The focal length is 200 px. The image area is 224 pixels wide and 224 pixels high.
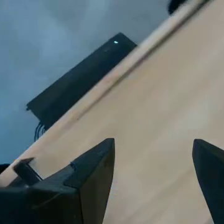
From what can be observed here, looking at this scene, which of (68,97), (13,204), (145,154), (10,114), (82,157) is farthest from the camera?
(10,114)

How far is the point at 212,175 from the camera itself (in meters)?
0.080

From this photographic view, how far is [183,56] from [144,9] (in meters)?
0.955

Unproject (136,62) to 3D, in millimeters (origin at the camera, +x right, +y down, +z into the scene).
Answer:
(32, -64, 260)

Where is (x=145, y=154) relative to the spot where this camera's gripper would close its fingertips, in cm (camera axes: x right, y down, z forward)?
(1.5, 3.1, 13.2)

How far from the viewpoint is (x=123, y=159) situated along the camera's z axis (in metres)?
0.238

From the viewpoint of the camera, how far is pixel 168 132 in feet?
0.795

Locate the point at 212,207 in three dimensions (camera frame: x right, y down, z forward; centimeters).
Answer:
(4.3, 4.1, 8.0)

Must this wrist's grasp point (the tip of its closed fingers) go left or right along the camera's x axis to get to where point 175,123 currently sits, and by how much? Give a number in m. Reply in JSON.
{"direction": "right", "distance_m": 0.054}

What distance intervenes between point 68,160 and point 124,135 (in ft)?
0.230

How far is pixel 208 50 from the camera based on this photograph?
0.849 ft

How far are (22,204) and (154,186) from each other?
219 millimetres

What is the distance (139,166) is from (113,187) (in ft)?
0.124

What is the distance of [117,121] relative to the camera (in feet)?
0.802

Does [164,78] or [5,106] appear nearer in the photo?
[164,78]

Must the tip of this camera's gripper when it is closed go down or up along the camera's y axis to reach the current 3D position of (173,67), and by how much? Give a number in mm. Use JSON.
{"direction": "up", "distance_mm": 79}

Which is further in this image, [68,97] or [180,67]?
[68,97]

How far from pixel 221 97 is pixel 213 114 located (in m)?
0.027

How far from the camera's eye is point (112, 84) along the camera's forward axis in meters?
0.256

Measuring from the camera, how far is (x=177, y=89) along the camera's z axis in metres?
0.251

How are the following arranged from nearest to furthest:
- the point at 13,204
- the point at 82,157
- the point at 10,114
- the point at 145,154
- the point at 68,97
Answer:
the point at 13,204
the point at 82,157
the point at 145,154
the point at 68,97
the point at 10,114

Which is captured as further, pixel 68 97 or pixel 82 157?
pixel 68 97

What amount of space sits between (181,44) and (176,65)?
0.030m

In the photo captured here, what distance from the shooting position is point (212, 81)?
9.92 inches

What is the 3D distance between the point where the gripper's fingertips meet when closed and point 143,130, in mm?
137

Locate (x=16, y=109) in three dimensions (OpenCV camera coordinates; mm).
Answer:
(-431, -10, 985)

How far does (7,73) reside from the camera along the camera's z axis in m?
1.028
